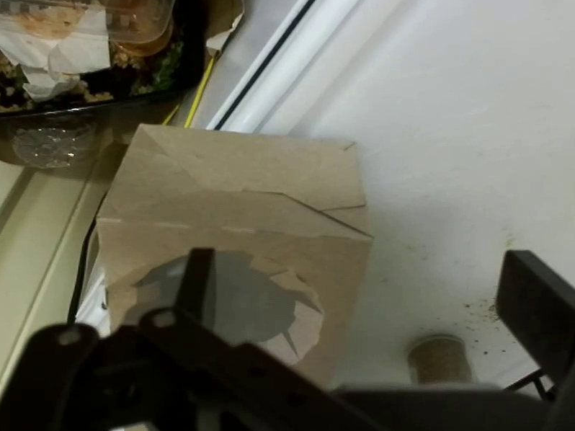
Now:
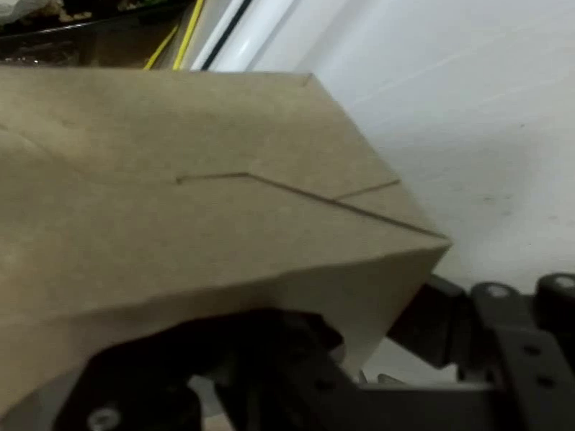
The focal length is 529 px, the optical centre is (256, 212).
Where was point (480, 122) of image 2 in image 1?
[398, 194]
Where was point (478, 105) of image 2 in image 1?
[395, 183]
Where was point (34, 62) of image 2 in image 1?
[63, 130]
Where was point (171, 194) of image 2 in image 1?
[192, 240]
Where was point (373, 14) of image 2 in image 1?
[321, 123]
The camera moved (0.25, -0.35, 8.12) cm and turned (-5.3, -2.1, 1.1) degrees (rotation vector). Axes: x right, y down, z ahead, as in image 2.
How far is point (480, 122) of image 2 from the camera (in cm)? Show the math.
Match in image 1: (398, 194)
Lens distortion: small
Corrected for the turn = (398, 194) rotated by (5.3, 2.1, -1.1) degrees = (419, 141)
Shift in x = 419 - 480 = -61 px
Pixels from centre = 419 - 256 = 163 px
Depth = (focal length * move right - pixels from centre * move ahead) / shift = (529 * 0.25 - 163 * 8.12) / (-61) = (132.25 - 1323.56) / (-61) = -1191.31 / (-61) = 19.5 cm
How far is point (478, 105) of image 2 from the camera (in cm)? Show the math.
Match in image 1: (395, 183)
Lens distortion: small
Corrected for the turn = (395, 183) rotated by (5.3, 2.1, -1.1) degrees = (416, 130)
Shift in x = 416 - 478 = -62 px
Pixels from centre = 416 - 256 = 160 px
Depth = (focal length * move right - pixels from centre * move ahead) / shift = (529 * 0.25 - 160 * 8.12) / (-62) = (132.25 - 1299.2) / (-62) = -1166.95 / (-62) = 18.8 cm
